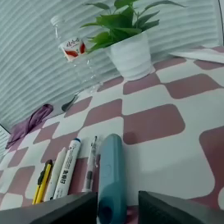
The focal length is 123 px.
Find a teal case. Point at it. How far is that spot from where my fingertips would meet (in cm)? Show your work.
Where the fingertips would meet: pixel (112, 189), depth: about 10.7 cm
Teal case: pixel (109, 172), depth: about 11.7 cm
Forward = object depth - fingertip depth = 11.7 - 10.7 = 1.0 cm
Right of the fingertips: about -0.3 cm
Down from the fingertips: about -1.2 cm
Total distance = sqrt(forward^2 + right^2 + down^2) = sqrt(1.0^2 + (-0.3)^2 + (-1.2)^2) = 1.6 cm
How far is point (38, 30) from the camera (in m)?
0.30
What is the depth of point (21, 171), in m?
0.23
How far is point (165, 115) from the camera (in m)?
0.17
